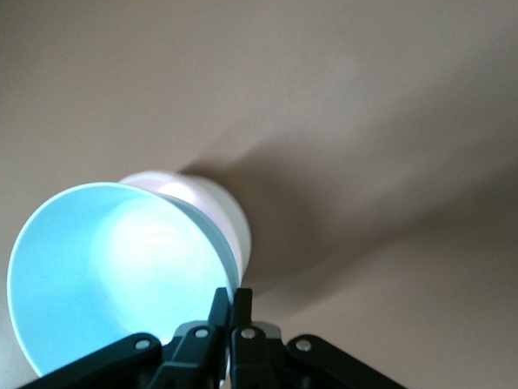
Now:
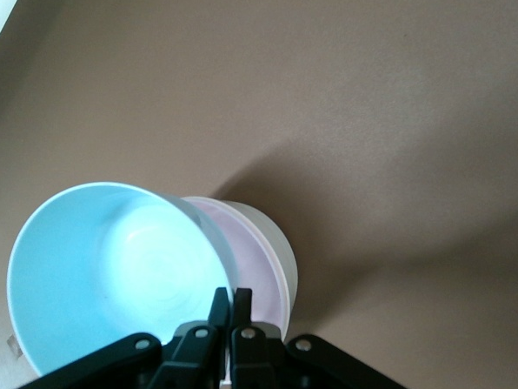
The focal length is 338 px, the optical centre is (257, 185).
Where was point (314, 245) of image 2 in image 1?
[267, 217]
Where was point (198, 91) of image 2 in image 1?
[156, 78]
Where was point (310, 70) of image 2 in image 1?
[258, 58]
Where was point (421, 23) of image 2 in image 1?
[352, 17]
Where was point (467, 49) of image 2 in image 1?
[390, 41]
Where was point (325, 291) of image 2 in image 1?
[278, 256]
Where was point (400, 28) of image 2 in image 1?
[335, 21]
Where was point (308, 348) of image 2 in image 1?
on the gripper
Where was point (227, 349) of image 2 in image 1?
on the gripper
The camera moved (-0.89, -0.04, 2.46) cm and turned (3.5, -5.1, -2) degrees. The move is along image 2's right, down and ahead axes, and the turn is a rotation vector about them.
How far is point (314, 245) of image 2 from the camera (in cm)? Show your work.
Same point in image 1: (267, 217)
Lens distortion: small
Corrected for the turn = (267, 217) rotated by (-3.5, 5.1, 2) degrees = (296, 239)
Disparity in x = 296 − 314 = -18 px
Pixels from centre = 296 − 257 = 39 px
Depth = (focal length × move right − pixels from centre × move ahead) ÷ disparity = (338 × (-0.89) − 39 × 2.46) ÷ (-18) = (-300.82 − 95.94) ÷ (-18) = -396.76 ÷ (-18) = 22.0 cm
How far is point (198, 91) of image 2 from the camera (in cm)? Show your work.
Same point in image 1: (156, 78)
Lens distortion: small
Corrected for the turn = (156, 78) rotated by (-3.5, 5.1, 2) degrees = (193, 100)
Disparity in y = 100 − 91 = 9 px, too small to triangulate
Depth by eye ≈ 25.7 cm
